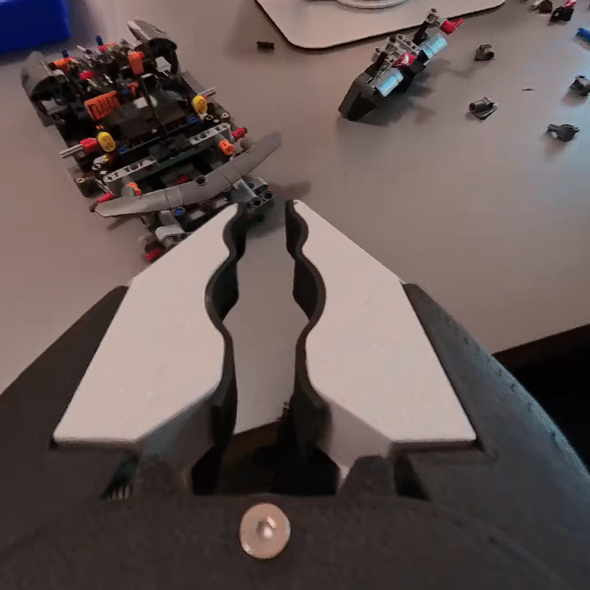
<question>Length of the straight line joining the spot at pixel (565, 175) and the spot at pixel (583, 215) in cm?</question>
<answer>3.4 centimetres</answer>
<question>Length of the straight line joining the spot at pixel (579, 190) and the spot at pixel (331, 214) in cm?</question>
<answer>14.8 centimetres</answer>
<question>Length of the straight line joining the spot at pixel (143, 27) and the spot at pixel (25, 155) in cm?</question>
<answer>13.8 centimetres</answer>
